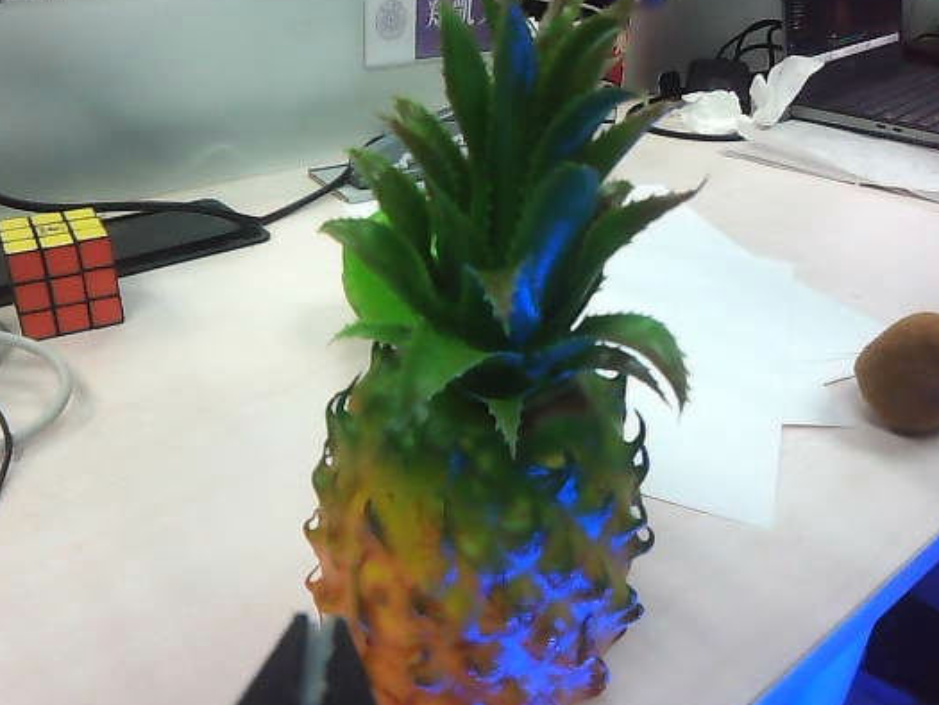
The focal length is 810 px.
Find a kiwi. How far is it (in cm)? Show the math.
Position in the image: (905, 373)
Endpoints: (905, 319), (905, 432)
Apparent size = 432 - 319 = 113 px
Physical size ≈ 5.5 cm
Distance from the camera = focal length × physical size / apparent size = 810 × 5.5 / 113 = 39.4 cm
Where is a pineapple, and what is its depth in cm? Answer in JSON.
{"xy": [476, 530], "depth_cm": 20.2}
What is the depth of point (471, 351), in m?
0.19
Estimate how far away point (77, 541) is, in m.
0.34
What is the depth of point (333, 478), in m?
0.23
